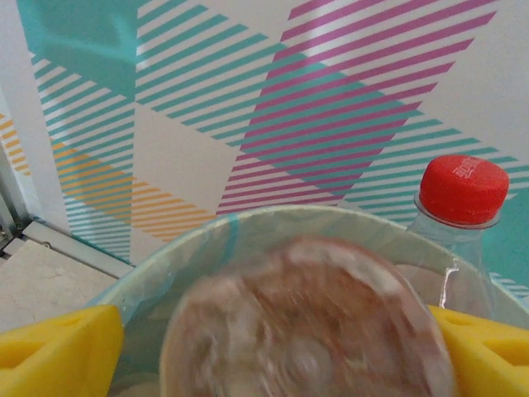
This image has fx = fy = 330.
1. With the camera's leftward direction counted as positive, is the sideways correction the gripper needs to line up with the red cap @ (464,188) positive or negative?
negative
2. If this photo were placed immediately to the left of another photo, would the bin @ (147,294) be closer to the join than to this photo's outer edge?
no
3. The bin @ (147,294) sits toward which compass direction, east or west, if this photo was taken with the camera level and looking south?
east
